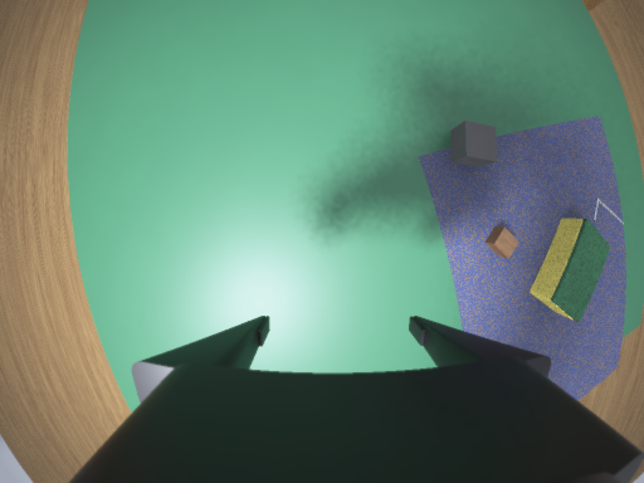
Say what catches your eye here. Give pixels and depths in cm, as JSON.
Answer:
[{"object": "block", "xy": [502, 242], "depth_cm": 21.5}, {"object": "cube", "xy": [473, 144], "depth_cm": 19.5}, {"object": "sponge", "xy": [571, 268], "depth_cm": 19.2}, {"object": "hex key", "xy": [605, 208], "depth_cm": 22.4}]

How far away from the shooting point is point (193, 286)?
0.24 meters

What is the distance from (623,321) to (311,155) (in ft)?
1.61

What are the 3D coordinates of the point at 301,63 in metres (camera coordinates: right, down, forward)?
(-0.019, -0.160, 0.221)

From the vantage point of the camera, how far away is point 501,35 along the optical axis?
212mm

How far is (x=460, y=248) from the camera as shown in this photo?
0.764 ft

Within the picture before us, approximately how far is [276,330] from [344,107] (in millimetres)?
203

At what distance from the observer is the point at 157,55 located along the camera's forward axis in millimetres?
221

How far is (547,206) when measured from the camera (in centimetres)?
22.8

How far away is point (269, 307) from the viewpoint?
24.0 cm

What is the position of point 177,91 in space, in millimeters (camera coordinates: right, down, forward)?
(-139, -145, 224)

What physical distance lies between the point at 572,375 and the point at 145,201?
0.55 m

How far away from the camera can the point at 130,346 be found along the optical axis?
0.25 meters

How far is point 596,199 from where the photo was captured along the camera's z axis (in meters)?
0.23

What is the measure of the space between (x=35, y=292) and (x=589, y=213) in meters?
2.01

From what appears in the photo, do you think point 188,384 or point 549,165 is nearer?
point 188,384

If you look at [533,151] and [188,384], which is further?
[533,151]

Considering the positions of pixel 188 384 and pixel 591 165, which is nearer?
pixel 188 384
